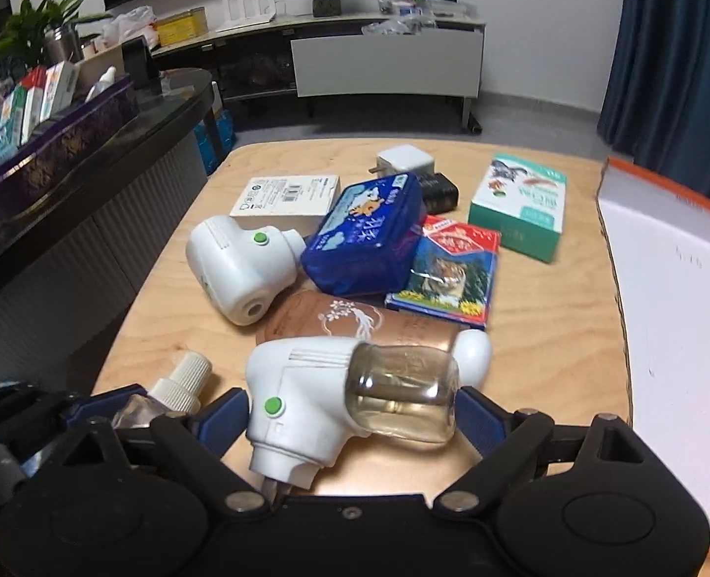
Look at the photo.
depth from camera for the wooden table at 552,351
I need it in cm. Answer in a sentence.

I'd estimate 20 cm.

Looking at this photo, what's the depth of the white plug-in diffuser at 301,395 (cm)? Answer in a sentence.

I'd say 13 cm.

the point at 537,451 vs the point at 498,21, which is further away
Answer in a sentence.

The point at 498,21 is more distant.

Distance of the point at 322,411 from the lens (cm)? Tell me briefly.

Around 13 cm.

